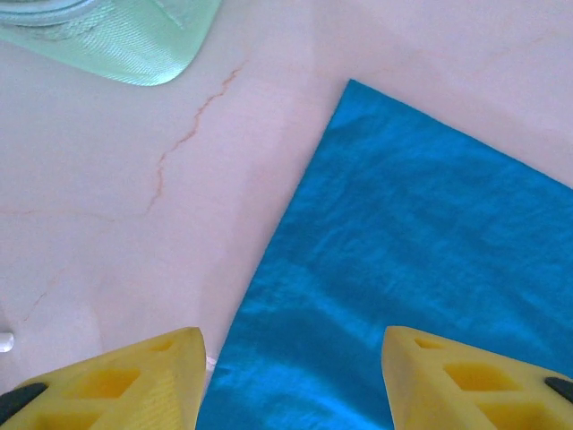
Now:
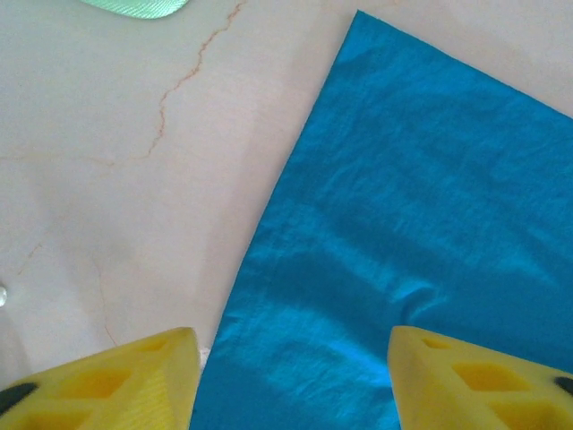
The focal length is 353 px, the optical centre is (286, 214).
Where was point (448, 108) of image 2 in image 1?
[440, 174]
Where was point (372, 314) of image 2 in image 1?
[363, 372]
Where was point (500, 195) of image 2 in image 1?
[493, 260]
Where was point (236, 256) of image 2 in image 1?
[230, 311]
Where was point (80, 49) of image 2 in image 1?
[83, 112]
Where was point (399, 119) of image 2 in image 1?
[391, 184]
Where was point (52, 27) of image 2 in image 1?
[58, 91]
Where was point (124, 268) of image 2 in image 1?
[123, 318]
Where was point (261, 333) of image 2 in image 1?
[253, 386]
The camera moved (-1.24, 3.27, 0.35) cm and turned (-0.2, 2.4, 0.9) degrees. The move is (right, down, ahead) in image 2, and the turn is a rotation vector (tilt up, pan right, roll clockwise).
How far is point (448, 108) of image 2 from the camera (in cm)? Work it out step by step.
In image 1: (440, 174)
Lens distortion: small
Without the rotation = (440, 174) rotated by (0.2, -2.4, -0.9) degrees = (422, 171)
Parallax in y = 171 - 108 = 63 px
Pixels from centre = 171 - 214 = -43 px
Depth = (focal length * move down - pixels from centre * move ahead) / parallax = (353 * 3.27 - (-43) * 0.35) / 63 = (1154.31 - (-15.05)) / 63 = 1169.36 / 63 = 18.6 cm
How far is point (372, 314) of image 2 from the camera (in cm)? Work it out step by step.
In image 1: (363, 372)
Lens distortion: small
Without the rotation = (363, 372) rotated by (0.2, -2.4, -0.9) degrees = (350, 368)
Parallax in y = 368 - 314 = 54 px
Pixels from centre = 368 - 214 = 154 px
Depth = (focal length * move down - pixels from centre * move ahead) / parallax = (353 * 3.27 - 154 * 0.35) / 54 = (1154.31 - 53.9) / 54 = 1100.41 / 54 = 20.4 cm
